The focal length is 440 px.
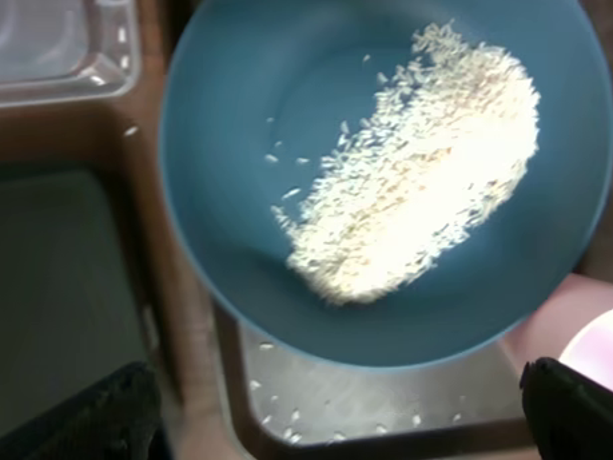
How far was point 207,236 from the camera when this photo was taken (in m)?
0.206

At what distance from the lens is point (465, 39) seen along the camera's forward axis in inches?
8.59

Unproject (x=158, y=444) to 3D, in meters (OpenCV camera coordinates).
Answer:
(-0.090, 0.131, 0.269)

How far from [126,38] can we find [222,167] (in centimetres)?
8.1

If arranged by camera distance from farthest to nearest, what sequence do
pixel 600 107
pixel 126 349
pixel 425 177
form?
pixel 126 349 > pixel 425 177 > pixel 600 107

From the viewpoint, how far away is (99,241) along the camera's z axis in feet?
0.794

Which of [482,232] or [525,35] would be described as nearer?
[525,35]

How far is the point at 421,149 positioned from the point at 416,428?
0.174 m

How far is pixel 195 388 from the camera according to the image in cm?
26.1

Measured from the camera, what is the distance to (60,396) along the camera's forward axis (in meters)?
0.260

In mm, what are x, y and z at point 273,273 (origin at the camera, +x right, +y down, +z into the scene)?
(-17, 23, 228)

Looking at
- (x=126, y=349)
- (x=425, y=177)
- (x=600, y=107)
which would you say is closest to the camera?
(x=600, y=107)

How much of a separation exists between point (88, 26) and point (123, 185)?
3.10 inches

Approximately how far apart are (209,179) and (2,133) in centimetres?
11.4

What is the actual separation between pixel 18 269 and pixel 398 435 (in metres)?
0.241

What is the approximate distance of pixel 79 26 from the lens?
0.218m

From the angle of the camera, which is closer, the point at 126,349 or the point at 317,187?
the point at 317,187

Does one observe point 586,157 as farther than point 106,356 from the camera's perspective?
No

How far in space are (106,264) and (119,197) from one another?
38 mm

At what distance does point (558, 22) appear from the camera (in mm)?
185

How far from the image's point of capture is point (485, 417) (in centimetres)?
26.8

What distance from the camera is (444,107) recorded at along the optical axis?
0.224 metres

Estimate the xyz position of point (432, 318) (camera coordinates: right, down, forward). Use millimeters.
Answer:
(67, 47, 225)
